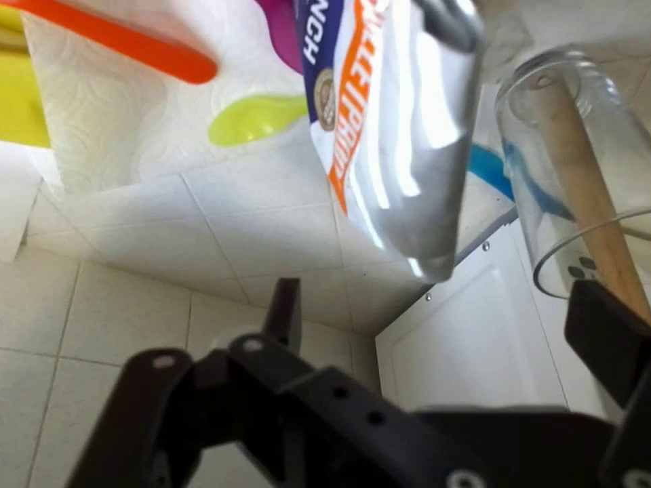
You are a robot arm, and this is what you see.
**Question:** Give the depth of the packet near (406, 129) relative to the camera. Answer in cm.
**Answer:** 12.2 cm

**Question:** nearer the camera? pixel (496, 215) or pixel (137, 72)
**Answer:** Pixel (137, 72)

**Question:** Need depth of pixel (622, 398) from the camera. Answer in cm.
**Answer:** 12.9 cm

